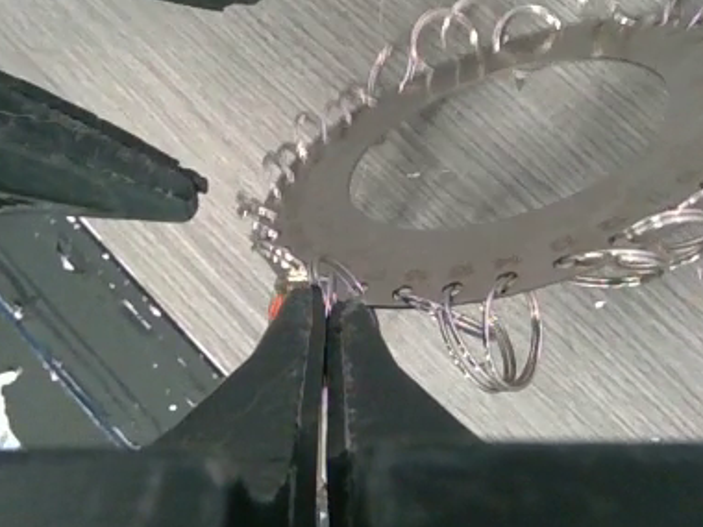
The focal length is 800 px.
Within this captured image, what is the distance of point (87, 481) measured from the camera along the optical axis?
0.112 feet

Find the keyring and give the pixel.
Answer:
(531, 193)

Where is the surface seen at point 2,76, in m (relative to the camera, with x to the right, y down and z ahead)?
(-0.046, -0.025, 0.105)

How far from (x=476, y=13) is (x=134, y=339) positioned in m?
0.196

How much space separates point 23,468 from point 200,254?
297 millimetres

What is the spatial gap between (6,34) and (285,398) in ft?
1.018

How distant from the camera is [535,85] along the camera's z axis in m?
0.268

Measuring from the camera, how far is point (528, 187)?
10.84 inches

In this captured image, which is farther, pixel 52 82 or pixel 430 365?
pixel 52 82

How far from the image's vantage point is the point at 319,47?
292 mm

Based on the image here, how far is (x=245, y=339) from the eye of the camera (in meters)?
0.327

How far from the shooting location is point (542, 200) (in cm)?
27.4

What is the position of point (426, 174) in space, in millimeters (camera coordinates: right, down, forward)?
(27, -32, 288)

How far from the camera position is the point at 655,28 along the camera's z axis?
9.51 inches

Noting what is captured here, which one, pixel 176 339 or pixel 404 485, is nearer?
pixel 404 485

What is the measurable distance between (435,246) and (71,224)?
0.221m

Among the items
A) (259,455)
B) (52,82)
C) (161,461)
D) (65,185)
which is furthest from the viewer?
(52,82)

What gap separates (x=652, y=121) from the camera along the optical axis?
0.256 m
